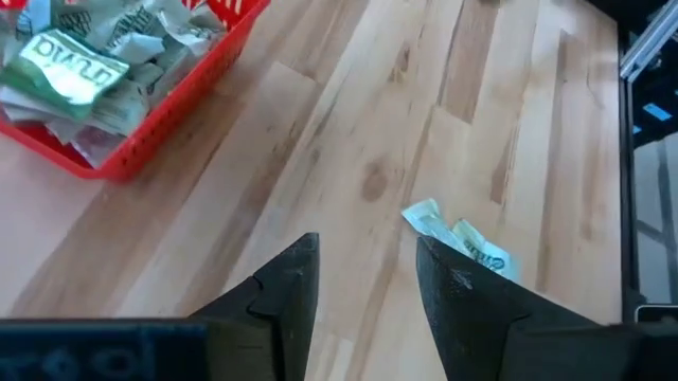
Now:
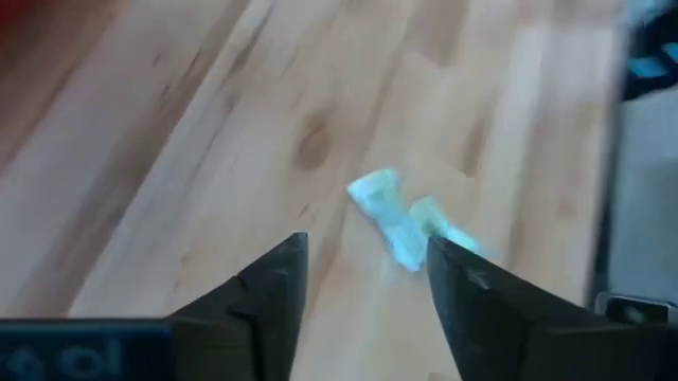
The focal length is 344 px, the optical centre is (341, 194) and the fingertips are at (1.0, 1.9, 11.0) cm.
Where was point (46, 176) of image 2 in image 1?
[206, 206]
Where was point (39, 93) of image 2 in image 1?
[204, 154]
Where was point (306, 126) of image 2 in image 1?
[367, 170]
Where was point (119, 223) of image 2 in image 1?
[249, 237]
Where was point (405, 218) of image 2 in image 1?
[449, 236]
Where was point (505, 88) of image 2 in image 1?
[523, 135]
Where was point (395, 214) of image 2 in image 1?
[441, 233]
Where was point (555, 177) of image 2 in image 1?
[577, 206]
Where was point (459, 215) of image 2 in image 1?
[492, 234]
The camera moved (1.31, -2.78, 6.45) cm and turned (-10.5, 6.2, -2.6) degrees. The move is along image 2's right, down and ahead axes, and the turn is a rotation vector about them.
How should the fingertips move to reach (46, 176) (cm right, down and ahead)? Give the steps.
Match in image 1: (206, 206)
Lens distortion: small
Corrected for the turn = (206, 206) rotated by (10.5, -6.2, 2.6) degrees = (160, 134)
Shift in x = 160 - 46 = 114 px
Pixels from centre = 160 - 341 = -181 px
Depth = (focal length * move right - pixels from centre * move ahead) / shift = (344 * 1.31 - (-181) * 6.45) / 114 = (450.64 - (-1167.45)) / 114 = 1618.09 / 114 = 14.2 cm
Right of the camera: about -12.4 cm
Down from the camera: about -0.8 cm
From the fingertips = (right, down, depth) - fingertips = (-12.4, -0.8, 14.2) - (1.0, 1.9, 11.0) = (-13.4, -2.7, 3.2) cm
Would closing now pinch that exact spot? no
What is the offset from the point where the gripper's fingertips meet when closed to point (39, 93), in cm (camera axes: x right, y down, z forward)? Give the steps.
Match in image 1: (204, 154)
Lens distortion: small
Corrected for the turn = (204, 154) rotated by (10.5, -6.2, 2.6) degrees = (155, 76)
Shift in x = 155 - 39 = 116 px
Pixels from centre = 155 - 341 = -186 px
Depth = (focal length * move right - pixels from centre * move ahead) / shift = (344 * 1.31 - (-186) * 6.45) / 116 = (450.64 - (-1199.7)) / 116 = 1650.34 / 116 = 14.2 cm
Right of the camera = (x - centre x) * depth / focal length = (39 - 341) * 14.2 / 344 = -12.5 cm
Down from the camera = (y - centre y) * depth / focal length = (93 - 194) * 14.2 / 344 = -4.2 cm
From the fingertips = (right, down, depth) - fingertips = (-12.5, -4.2, 14.2) - (1.0, 1.9, 11.0) = (-13.5, -6.1, 3.2) cm
Would closing now pinch that exact spot? no
